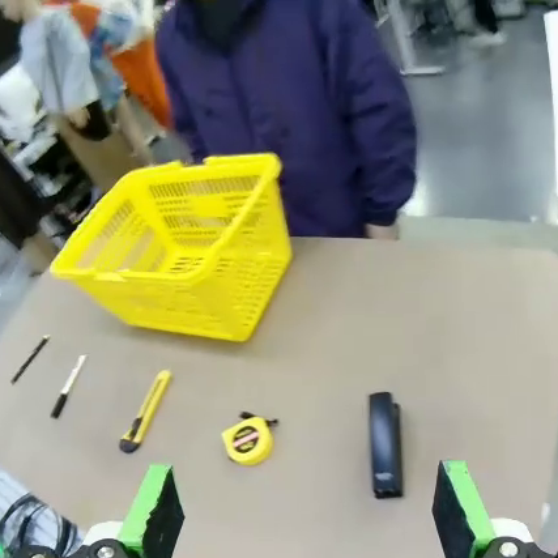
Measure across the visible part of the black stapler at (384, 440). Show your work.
Real span: about 11.8 cm
Edges: (382, 392), (388, 496)
Span in pixels = sqrt((388 - 382)^2 + (496 - 392)^2) = 104 px
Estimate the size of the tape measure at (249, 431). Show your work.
Real span: about 6.7 cm
Edges: (241, 463), (254, 414)
Span in pixels = sqrt((254 - 241)^2 + (463 - 414)^2) = 51 px
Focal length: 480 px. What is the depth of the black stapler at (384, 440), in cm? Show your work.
Depth = focal length * real span / span in pixels = 480 * 11.8 / 104 = 54.5 cm
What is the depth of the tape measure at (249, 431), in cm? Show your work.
Depth = focal length * real span / span in pixels = 480 * 6.7 / 51 = 63.1 cm
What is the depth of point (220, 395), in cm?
68.3
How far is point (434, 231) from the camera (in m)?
2.047
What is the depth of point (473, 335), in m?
0.602
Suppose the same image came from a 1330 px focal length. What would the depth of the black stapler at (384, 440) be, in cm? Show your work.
Depth = focal length * real span / span in pixels = 1330 * 11.8 / 104 = 150.9 cm
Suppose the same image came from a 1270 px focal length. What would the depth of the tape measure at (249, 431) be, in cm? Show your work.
Depth = focal length * real span / span in pixels = 1270 * 6.7 / 51 = 166.8 cm
